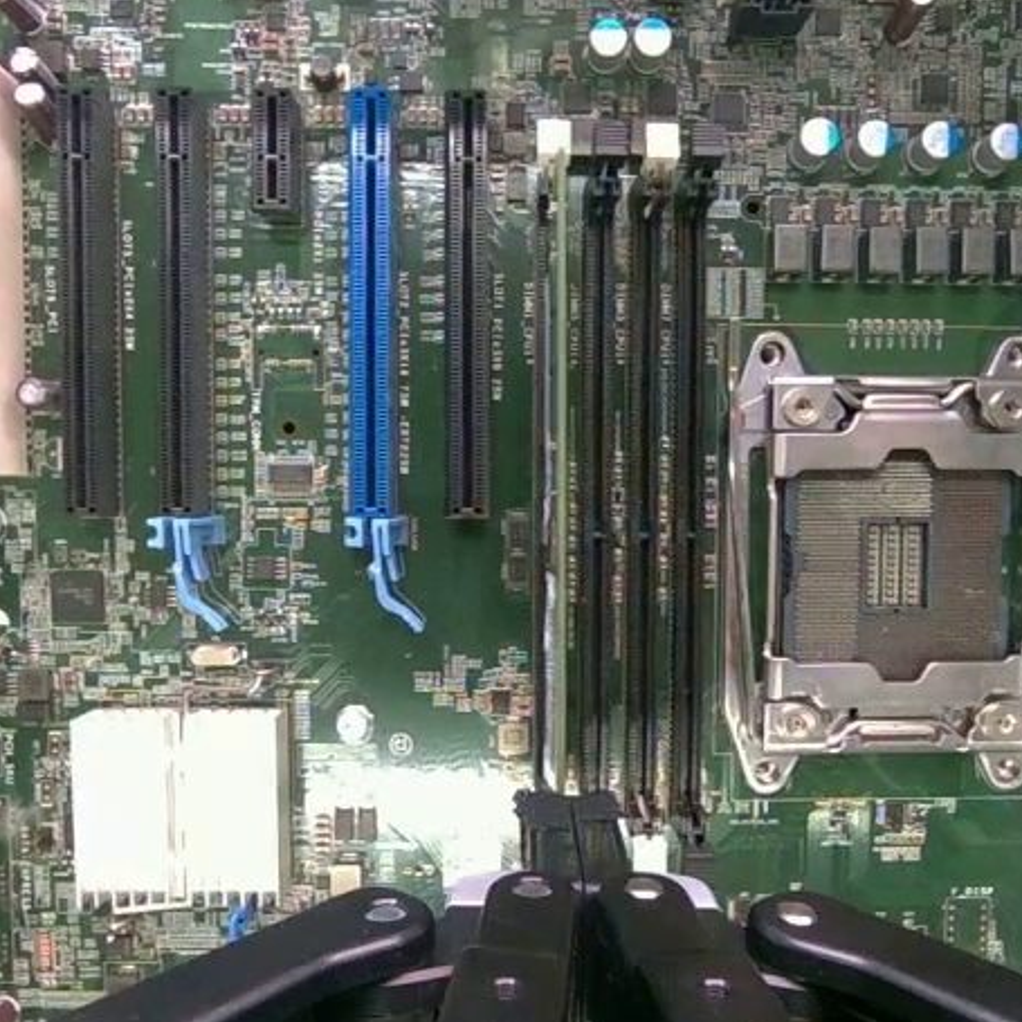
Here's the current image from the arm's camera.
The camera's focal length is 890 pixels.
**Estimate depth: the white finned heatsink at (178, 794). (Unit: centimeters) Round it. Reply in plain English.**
The white finned heatsink at (178, 794) appears at a camera distance of 19 cm.

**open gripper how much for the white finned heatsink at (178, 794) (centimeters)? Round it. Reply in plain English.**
Width-wise, the white finned heatsink at (178, 794) comes in at 5 cm.

